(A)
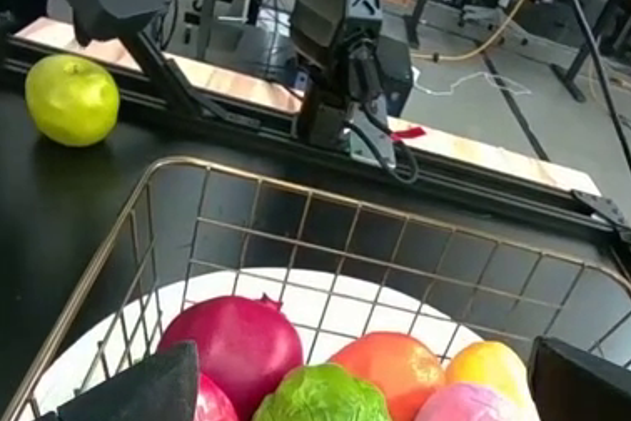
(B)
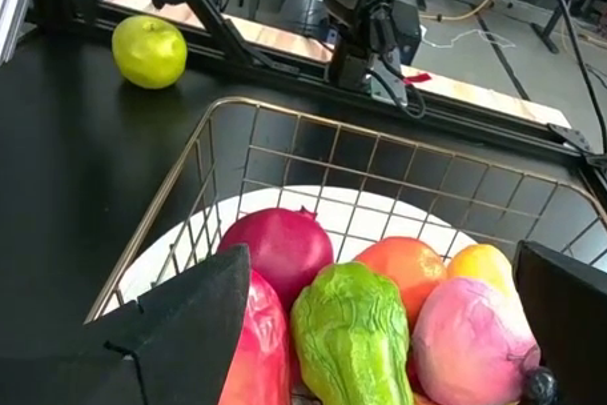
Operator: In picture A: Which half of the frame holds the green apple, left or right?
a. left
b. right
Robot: a
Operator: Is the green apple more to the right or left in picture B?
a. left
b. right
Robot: a
